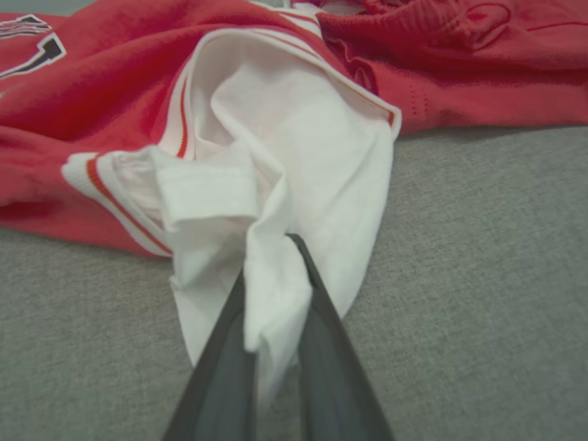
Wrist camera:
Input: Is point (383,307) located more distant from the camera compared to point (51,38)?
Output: No
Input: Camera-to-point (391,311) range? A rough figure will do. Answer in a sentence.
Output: Relative to the camera, point (391,311) sits at a depth of 0.10 m.
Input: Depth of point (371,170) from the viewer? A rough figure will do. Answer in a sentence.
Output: The distance between the camera and point (371,170) comes out to 0.11 m.
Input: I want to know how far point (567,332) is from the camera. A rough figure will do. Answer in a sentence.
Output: The distance between the camera and point (567,332) comes out to 0.10 m.
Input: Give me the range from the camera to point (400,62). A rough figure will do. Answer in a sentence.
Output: The camera sees point (400,62) at a depth of 0.14 m.
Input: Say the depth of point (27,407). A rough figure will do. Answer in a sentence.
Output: The camera is separated from point (27,407) by 0.08 m.
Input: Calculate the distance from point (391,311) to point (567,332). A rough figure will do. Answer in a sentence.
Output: The distance from point (391,311) to point (567,332) is 0.06 m.
